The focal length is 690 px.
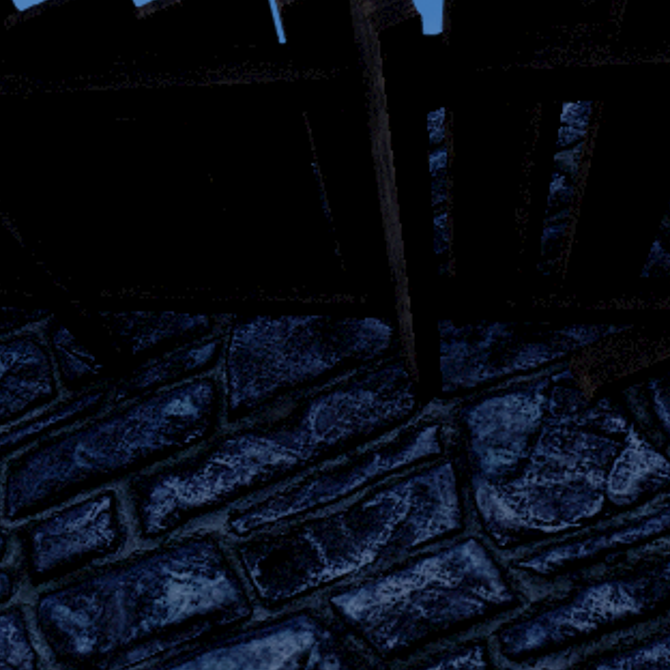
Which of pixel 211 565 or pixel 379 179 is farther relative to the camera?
pixel 211 565

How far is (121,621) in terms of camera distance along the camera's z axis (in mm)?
2698

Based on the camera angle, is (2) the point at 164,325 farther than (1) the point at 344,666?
Yes

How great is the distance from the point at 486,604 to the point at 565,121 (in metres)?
2.47

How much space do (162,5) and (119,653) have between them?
2.28 metres

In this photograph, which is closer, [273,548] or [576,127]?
[273,548]

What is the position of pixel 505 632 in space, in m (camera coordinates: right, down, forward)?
(0.65, 1.13, 2.44)

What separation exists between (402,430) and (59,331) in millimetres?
1866

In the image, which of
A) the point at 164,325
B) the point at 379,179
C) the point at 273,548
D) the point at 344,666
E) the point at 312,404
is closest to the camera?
the point at 379,179

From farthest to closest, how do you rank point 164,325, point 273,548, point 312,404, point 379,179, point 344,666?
point 164,325 > point 312,404 > point 273,548 > point 344,666 > point 379,179

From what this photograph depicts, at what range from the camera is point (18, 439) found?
3.27m

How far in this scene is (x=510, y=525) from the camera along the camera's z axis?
266 cm

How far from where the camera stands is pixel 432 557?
2636 millimetres

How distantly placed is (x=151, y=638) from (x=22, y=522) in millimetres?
864

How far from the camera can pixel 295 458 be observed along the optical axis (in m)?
2.97

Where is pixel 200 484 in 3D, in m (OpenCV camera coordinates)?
(-0.60, 0.68, 2.98)

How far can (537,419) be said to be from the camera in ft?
9.45

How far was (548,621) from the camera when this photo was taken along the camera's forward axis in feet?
7.99

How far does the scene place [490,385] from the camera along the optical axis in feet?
9.85

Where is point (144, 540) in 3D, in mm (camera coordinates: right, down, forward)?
(-829, 904, 2878)

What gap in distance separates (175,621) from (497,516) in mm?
1387

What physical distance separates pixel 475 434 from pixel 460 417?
10 centimetres

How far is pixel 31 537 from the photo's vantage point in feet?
9.76
